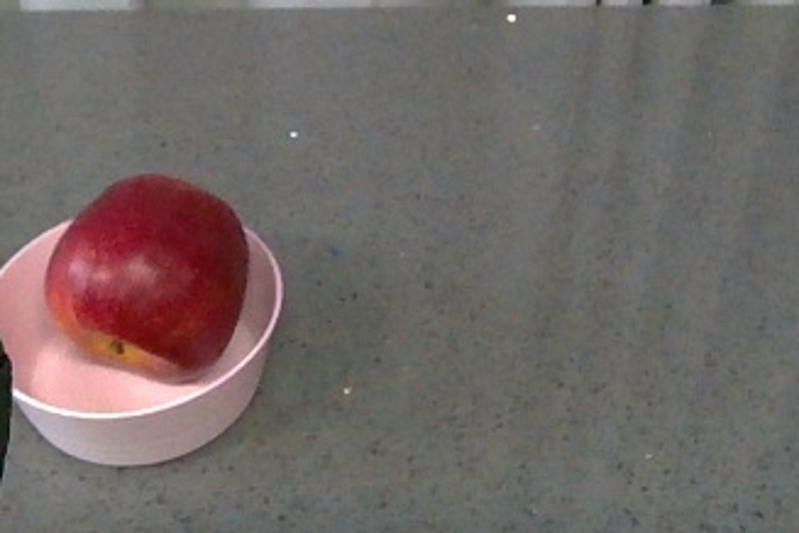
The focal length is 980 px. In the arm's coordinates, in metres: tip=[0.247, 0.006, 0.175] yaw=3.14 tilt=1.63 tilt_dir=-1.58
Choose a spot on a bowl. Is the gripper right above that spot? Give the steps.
Bowl: pixel (79, 424)
Where the gripper would land: below the picture
Error right in the picture ~ -0.104 m
Error up in the picture ~ 0.187 m
Picture right, in the arm's axes = (cos(yaw), sin(yaw)) = (cos(3.14), sin(3.14)) = (-1.000, 0.002)
Picture up, in the arm's axes = (-sin(yaw), cos(yaw)) = (-0.002, -1.000)
Move = error right * picture right + error up * picture up = -0.104 * (-1.000, 0.002) + 0.187 * (-0.002, -1.000) = (0.104, -0.187) m
Goal = tip + move = (0.247, 0.006) + (0.104, -0.187) = (0.351, -0.181) m
Length of the move = sqrt(0.104**2 + (-0.187)**2) = 0.214 m
Lined up (within 0.02 m)? 0.214 >= 0.02, so no
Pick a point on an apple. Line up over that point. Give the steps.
Apple: pixel (145, 277)
Where the gripper would land: below the picture
Error right in the picture ~ -0.082 m
Error up in the picture ~ 0.225 m
Picture right, in the arm's axes = (cos(yaw), sin(yaw)) = (cos(3.14), sin(3.14)) = (-1.000, 0.002)
Picture up, in the arm's axes = (-sin(yaw), cos(yaw)) = (-0.002, -1.000)
Move = error right * picture right + error up * picture up = -0.082 * (-1.000, 0.002) + 0.225 * (-0.002, -1.000) = (0.082, -0.225) m
Goal = tip + move = (0.247, 0.006) + (0.082, -0.225) = (0.329, -0.219) m
Length of the move = sqrt(0.082**2 + (-0.225)**2) = 0.239 m
Lined up before moving (within 0.02 m)? 0.239 >= 0.02, so no
